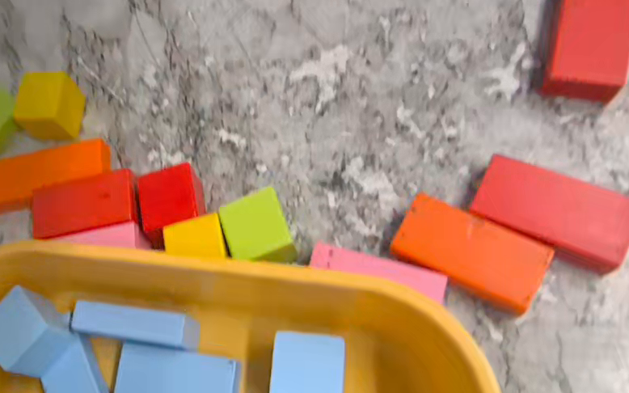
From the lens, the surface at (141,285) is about 24.4 cm away.
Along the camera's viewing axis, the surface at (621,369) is 26.2 cm out.
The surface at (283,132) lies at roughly 30.5 cm from the camera.
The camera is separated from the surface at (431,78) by 31.1 cm.
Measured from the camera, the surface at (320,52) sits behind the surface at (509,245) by 5.4 cm.
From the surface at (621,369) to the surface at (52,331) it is 24.5 cm.
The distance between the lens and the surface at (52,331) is 23.3 cm.
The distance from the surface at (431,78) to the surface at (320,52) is 5.9 cm.
